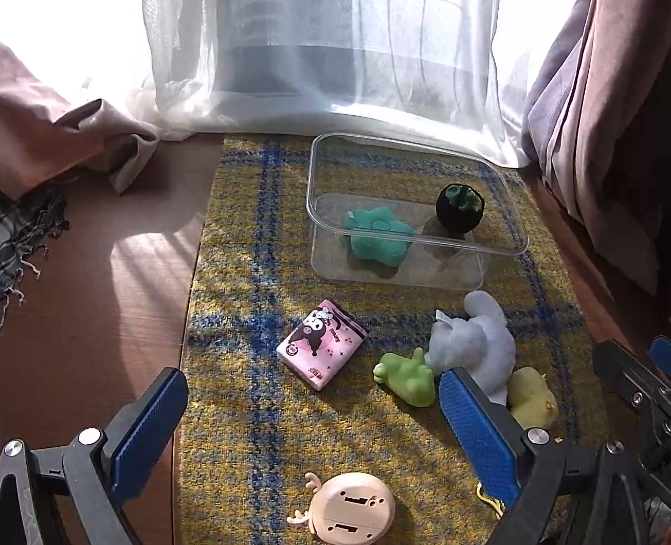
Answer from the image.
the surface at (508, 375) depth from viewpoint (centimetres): 26.6
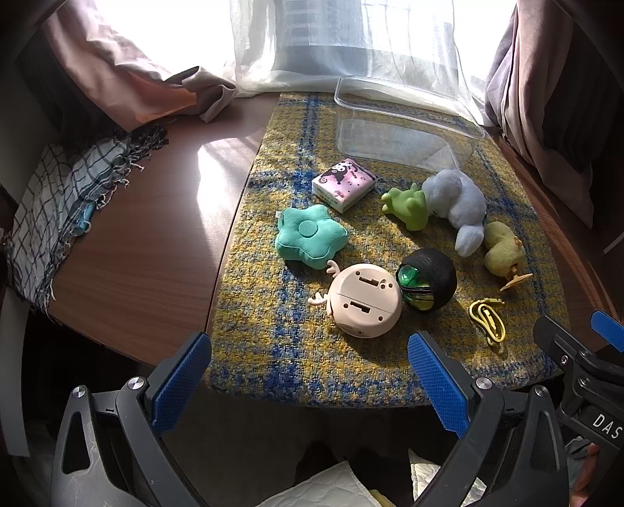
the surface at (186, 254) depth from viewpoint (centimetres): 22.9
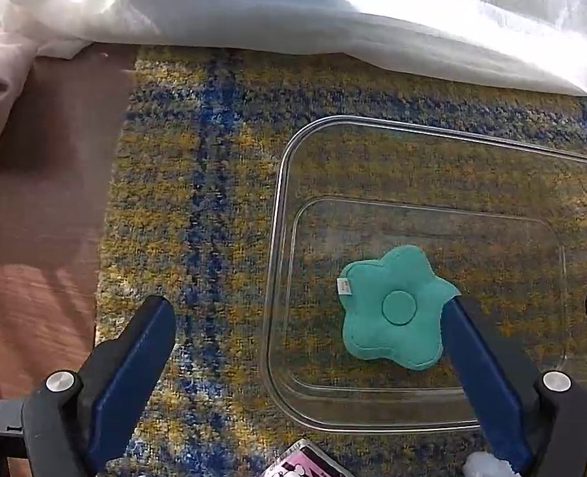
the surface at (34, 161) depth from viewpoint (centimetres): 27.5
